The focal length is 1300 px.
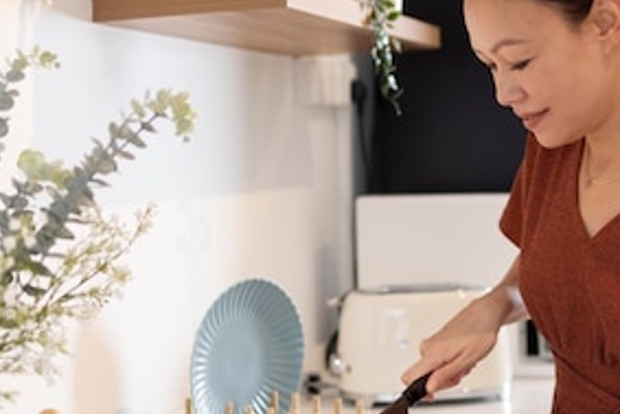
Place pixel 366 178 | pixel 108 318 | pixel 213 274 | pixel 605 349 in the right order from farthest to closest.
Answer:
pixel 366 178 → pixel 213 274 → pixel 108 318 → pixel 605 349

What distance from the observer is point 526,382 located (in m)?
2.37

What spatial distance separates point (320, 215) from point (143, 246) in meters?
0.79

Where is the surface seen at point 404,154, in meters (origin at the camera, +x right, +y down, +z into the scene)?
(0.20, -0.11, 2.79)

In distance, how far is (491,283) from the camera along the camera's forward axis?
8.41 feet

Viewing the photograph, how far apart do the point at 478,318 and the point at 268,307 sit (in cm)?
40

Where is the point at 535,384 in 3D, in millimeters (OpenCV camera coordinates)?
(408, 321, 2347)

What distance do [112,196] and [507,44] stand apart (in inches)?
23.0

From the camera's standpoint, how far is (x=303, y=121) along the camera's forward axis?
245cm

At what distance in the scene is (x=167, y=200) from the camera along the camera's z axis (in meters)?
1.88

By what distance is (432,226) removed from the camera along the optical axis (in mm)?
2598

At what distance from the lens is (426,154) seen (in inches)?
109

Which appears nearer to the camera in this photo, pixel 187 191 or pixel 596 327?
pixel 596 327

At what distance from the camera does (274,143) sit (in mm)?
2304

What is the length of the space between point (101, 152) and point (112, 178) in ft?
2.10

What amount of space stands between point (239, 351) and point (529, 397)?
1.83 ft

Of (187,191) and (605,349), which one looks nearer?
(605,349)

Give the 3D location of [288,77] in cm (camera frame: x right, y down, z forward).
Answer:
(-4, -23, 237)

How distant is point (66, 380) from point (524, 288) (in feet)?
1.89

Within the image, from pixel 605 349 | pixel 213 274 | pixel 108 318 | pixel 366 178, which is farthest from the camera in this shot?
pixel 366 178

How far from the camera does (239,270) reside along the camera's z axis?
2.14 m

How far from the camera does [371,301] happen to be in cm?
219
